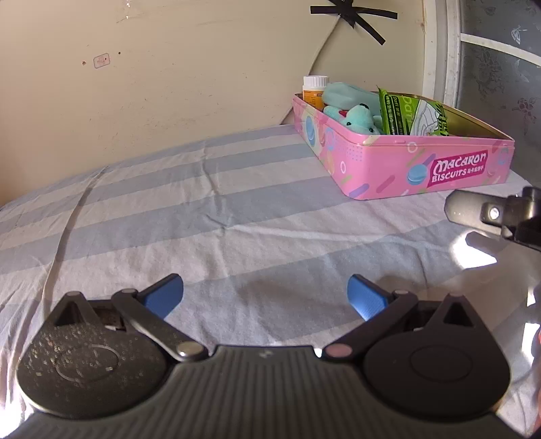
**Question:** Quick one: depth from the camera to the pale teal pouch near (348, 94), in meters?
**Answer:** 0.306 meters

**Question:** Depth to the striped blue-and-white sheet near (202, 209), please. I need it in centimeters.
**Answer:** 27.3 centimeters

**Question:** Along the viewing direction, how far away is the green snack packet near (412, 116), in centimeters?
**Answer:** 28.5 centimeters

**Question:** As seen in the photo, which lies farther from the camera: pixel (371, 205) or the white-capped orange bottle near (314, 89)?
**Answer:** the white-capped orange bottle near (314, 89)

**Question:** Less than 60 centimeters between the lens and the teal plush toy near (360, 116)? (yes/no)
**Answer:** yes

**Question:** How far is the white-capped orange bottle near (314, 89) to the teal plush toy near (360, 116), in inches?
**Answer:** 5.2 inches

